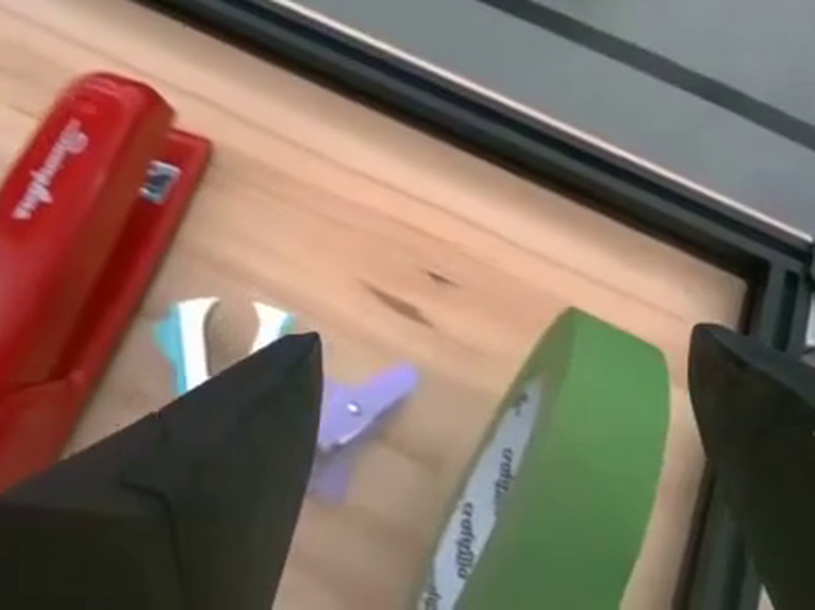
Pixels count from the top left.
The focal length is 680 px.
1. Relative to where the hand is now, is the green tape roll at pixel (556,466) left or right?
right
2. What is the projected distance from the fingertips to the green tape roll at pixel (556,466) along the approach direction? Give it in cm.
1.5 centimetres
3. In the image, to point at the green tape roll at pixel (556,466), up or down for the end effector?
down
